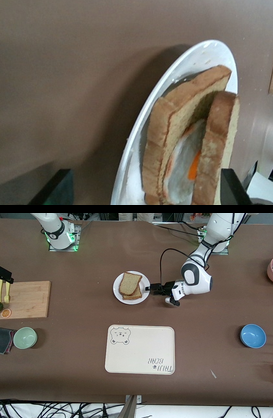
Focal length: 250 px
Move the jaws to point at the plate @ x=131, y=181: how far each way? Answer in millimeters. A rough figure will do. Leave out the unit. Use signs: + is right and up.
(-16, -30)
By how much, and which way, is the fried egg @ x=181, y=166 off to the side of the gripper? Answer in millimeters. A rough figure will do. Leave out the unit. Use signs: + is right.
27
What's the z-distance of the plate @ x=131, y=181 from the camera? Answer in millimeters. A rough figure will do. Leave out the unit.
216
Tell me whether the jaws would still fall short of the fried egg @ x=181, y=166 once pushed 30 mm along their axis.
yes
